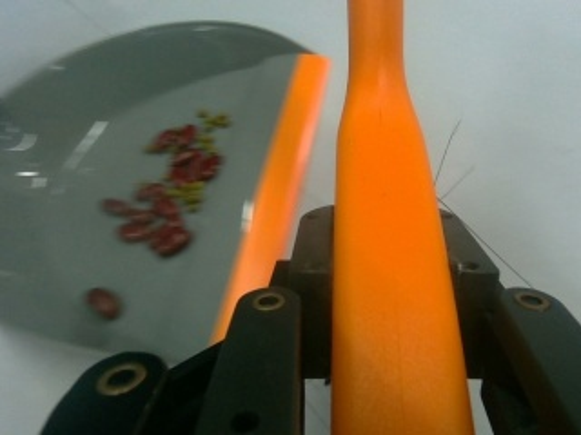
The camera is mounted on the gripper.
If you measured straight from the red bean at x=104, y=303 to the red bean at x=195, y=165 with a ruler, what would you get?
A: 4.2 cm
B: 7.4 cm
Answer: B
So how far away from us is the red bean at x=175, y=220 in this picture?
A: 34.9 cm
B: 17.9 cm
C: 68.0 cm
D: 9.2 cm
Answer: B
